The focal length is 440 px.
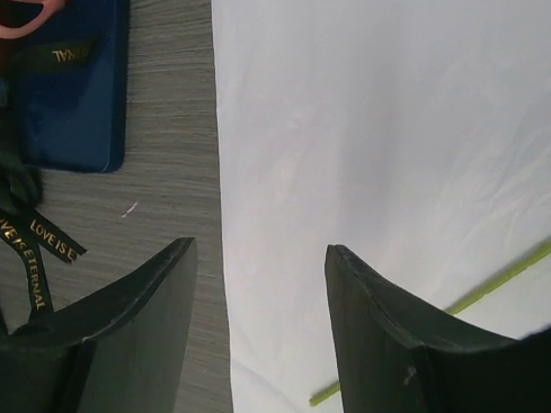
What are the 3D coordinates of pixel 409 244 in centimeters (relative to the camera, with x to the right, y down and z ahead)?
(8.4, 2.4, 27.8)

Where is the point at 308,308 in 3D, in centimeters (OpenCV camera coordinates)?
(2.3, 7.2, 31.1)

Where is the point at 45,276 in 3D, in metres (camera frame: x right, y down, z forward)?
(-0.224, 0.068, 0.424)

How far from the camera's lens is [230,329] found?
0.34 m

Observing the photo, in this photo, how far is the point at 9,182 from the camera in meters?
0.41

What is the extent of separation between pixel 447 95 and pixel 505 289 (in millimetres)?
118

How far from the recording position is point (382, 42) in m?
0.27

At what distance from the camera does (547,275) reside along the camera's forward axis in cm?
24.8

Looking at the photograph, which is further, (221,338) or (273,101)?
(221,338)

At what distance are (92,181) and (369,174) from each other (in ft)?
0.80

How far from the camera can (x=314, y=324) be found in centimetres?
31.0

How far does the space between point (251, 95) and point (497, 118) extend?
0.16 meters

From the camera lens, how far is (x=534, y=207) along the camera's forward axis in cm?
24.7

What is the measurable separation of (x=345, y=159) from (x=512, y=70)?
107 millimetres

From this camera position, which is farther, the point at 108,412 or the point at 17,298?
the point at 17,298

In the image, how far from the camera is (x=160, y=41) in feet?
1.12

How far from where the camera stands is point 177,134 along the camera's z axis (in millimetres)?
344

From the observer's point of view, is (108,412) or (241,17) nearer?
(108,412)

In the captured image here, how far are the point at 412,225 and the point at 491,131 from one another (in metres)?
0.07

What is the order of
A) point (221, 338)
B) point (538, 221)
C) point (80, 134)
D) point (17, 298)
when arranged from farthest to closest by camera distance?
point (17, 298)
point (80, 134)
point (221, 338)
point (538, 221)

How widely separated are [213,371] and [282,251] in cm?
11.9

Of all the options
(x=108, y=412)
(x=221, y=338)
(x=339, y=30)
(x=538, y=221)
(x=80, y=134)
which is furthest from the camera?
(x=80, y=134)

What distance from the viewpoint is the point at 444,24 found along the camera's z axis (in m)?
0.26
